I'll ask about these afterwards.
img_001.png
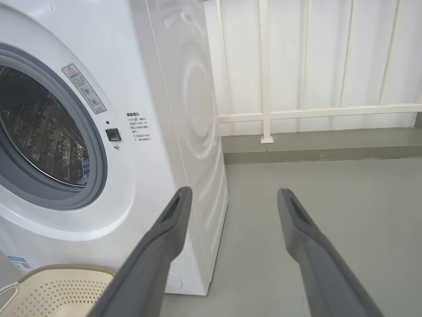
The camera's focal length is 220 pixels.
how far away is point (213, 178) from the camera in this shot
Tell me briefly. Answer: That's 59.2 cm.
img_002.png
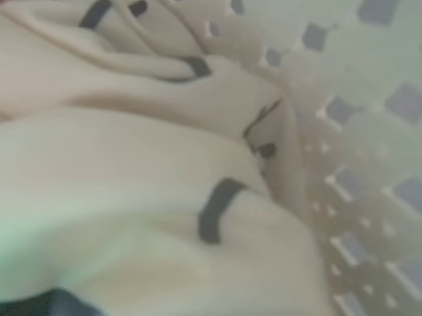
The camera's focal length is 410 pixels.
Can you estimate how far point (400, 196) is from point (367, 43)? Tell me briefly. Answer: Somewhere around 4.7 cm.
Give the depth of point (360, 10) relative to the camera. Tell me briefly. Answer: 11.8 cm or so.
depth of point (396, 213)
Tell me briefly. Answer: It's 13.1 cm away.
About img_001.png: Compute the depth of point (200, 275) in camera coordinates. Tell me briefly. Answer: It's 47.9 cm away.
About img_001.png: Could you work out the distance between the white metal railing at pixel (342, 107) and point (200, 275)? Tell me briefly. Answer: Best guess: 92.9 cm.
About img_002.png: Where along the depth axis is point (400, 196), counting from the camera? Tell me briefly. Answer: Roughly 13.1 cm.
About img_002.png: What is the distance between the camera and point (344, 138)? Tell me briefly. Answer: Around 12.3 cm.
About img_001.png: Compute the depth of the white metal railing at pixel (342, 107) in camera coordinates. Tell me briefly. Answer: Approximately 95.1 cm.
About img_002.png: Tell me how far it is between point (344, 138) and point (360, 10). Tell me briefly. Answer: I get 3.5 cm.
